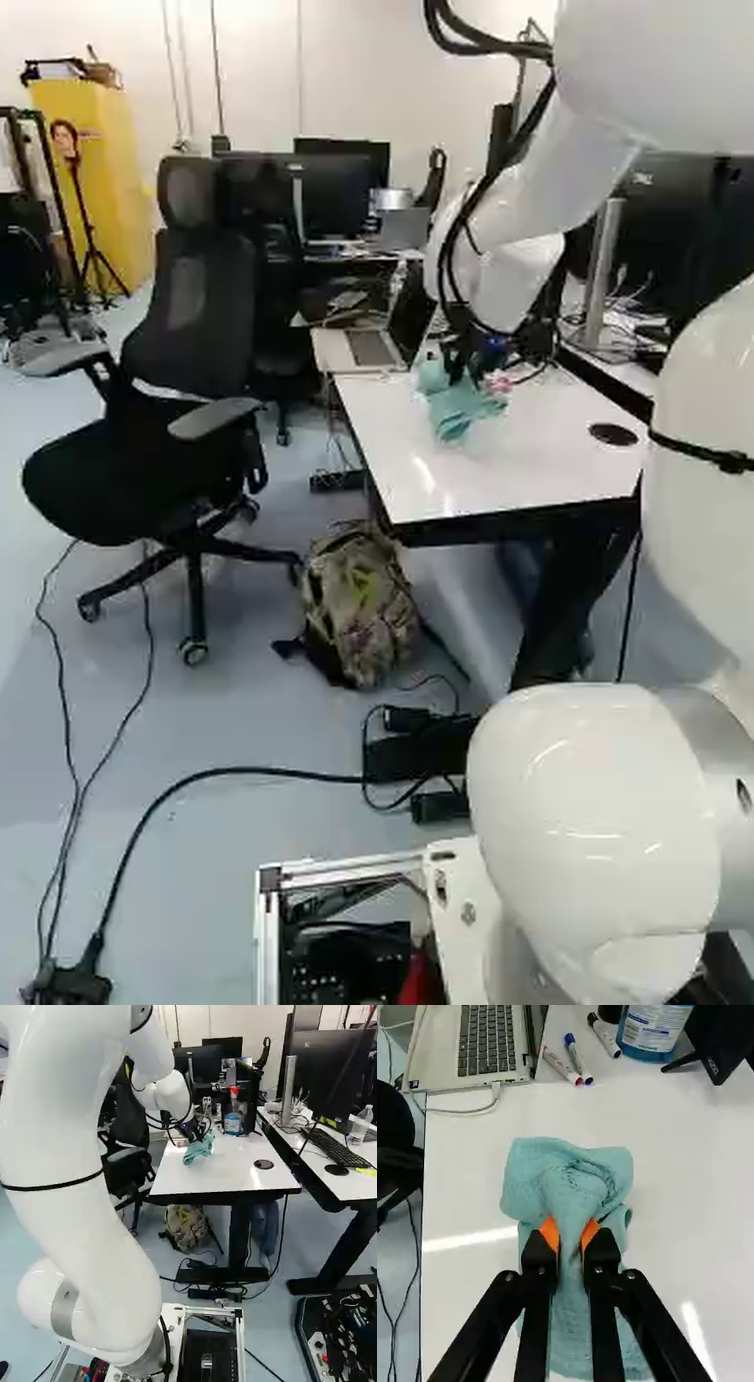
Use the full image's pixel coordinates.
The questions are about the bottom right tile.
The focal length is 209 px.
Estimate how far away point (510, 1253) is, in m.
0.270
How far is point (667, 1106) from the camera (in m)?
0.356
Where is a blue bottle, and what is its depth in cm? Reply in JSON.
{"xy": [655, 1021], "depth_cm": 32.6}
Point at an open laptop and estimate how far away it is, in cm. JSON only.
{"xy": [490, 1034], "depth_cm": 39.2}
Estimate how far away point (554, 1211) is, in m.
0.144
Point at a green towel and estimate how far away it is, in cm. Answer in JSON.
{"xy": [568, 1174], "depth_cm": 15.7}
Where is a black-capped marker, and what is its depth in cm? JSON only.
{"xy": [603, 1034], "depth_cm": 39.7}
